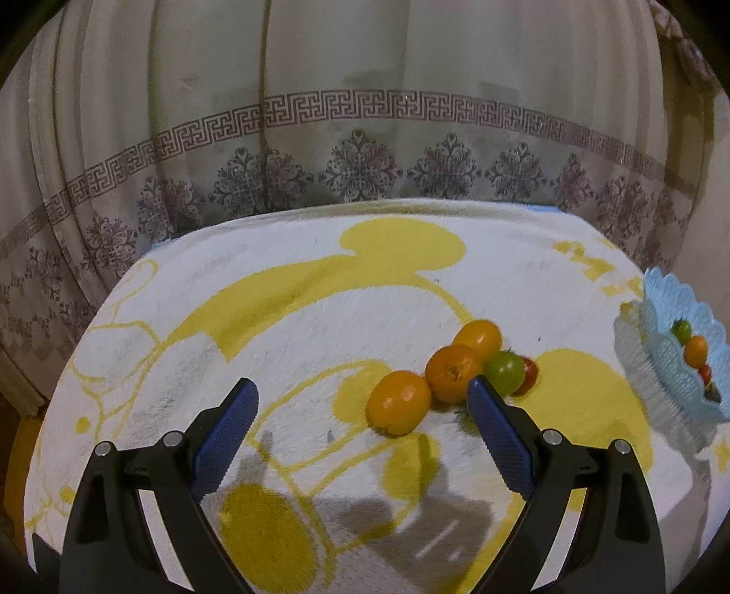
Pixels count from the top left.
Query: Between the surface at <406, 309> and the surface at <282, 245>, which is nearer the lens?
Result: The surface at <406, 309>
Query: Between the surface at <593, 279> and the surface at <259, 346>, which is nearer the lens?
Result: The surface at <259, 346>
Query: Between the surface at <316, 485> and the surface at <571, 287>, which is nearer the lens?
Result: The surface at <316, 485>
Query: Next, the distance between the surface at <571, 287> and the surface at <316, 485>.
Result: ~31.6 cm
